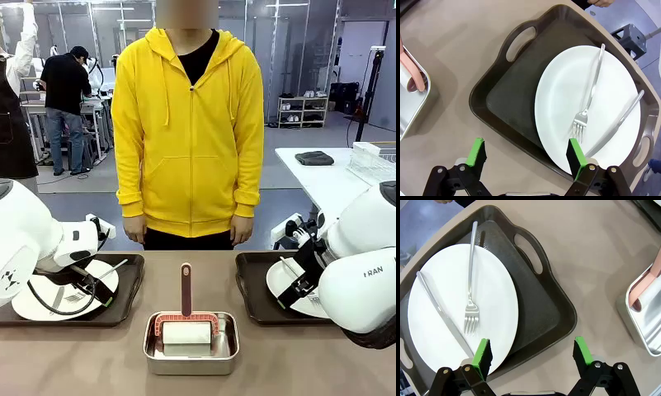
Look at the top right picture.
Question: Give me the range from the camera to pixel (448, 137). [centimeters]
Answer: ~21.5 cm.

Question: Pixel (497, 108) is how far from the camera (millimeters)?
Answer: ~233 mm.

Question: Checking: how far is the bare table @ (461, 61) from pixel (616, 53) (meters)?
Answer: ~0.320 m.

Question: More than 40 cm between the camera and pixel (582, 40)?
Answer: No.

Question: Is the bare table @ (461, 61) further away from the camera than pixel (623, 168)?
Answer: No.

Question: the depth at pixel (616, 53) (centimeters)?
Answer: ~28.1 cm.

